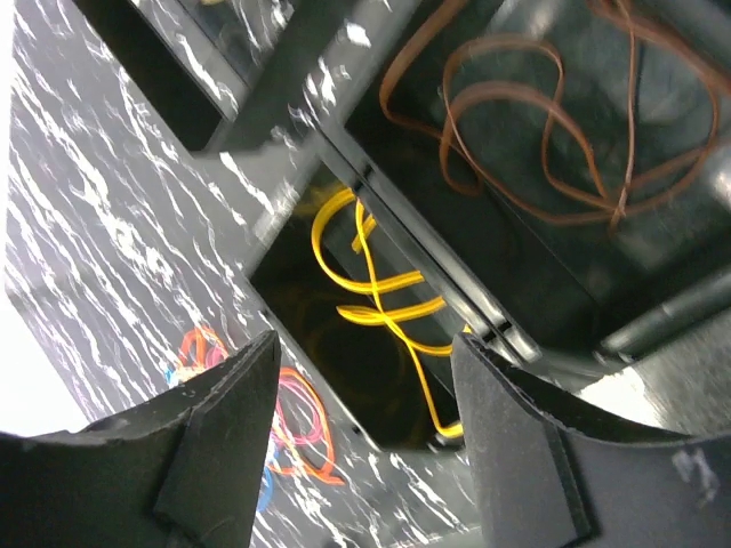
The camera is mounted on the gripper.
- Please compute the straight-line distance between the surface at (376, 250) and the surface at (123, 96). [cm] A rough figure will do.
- About 31 cm.
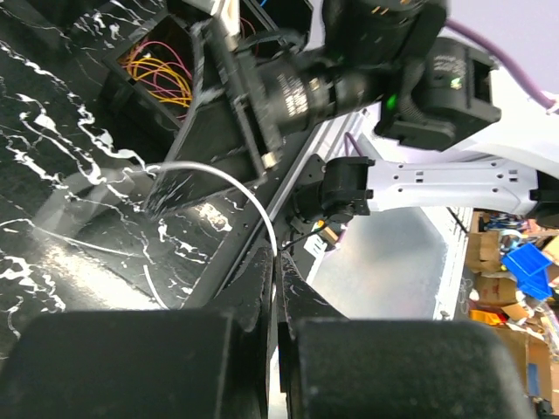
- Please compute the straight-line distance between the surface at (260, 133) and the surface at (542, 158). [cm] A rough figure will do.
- About 27 cm.
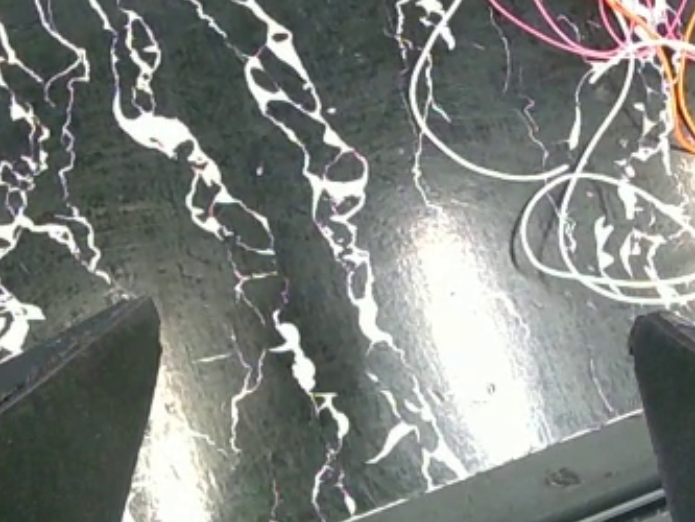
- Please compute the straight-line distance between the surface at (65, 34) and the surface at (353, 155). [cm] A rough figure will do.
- About 13 cm.
